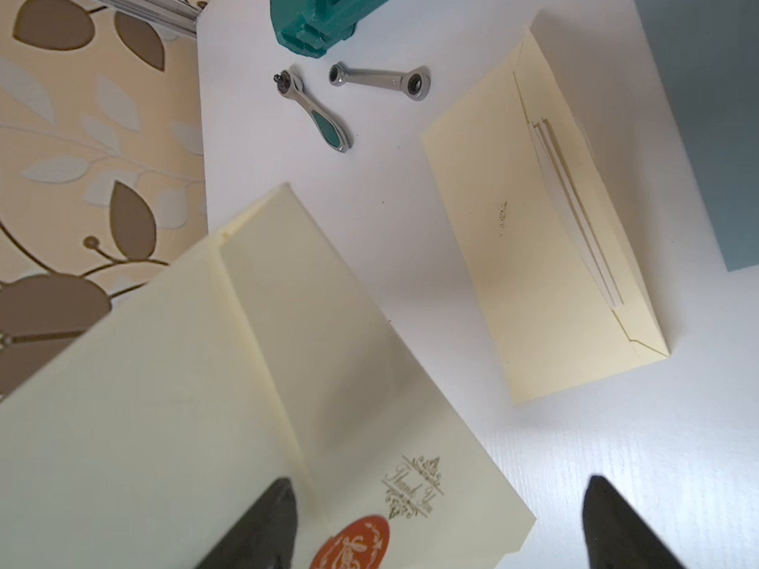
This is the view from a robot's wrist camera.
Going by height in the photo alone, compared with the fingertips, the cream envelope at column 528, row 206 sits higher.
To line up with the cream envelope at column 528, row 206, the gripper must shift right.
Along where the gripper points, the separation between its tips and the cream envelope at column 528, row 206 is 22 cm.
